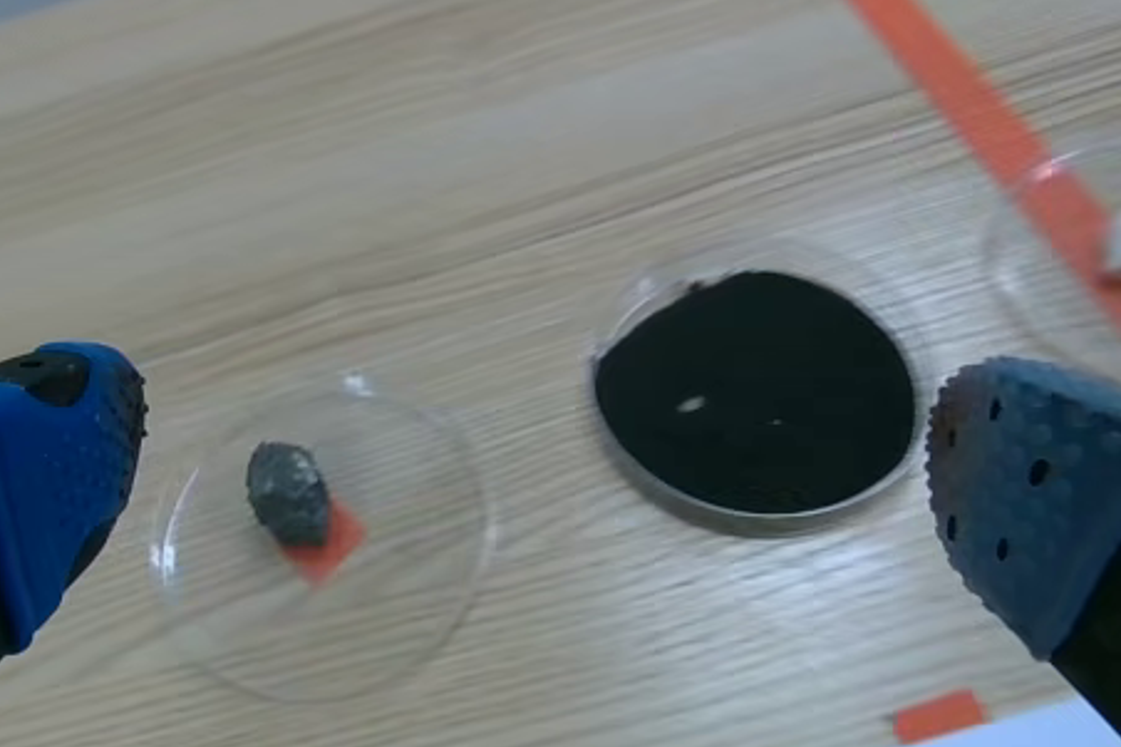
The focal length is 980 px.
Give your best guess for how wide the small dark grey rock is.
A. 10 mm
B. 21 mm
Answer: B.
What's the camera depth reading for the small dark grey rock?
A. 451 mm
B. 80 mm
C. 142 mm
D. 253 mm
Answer: D.
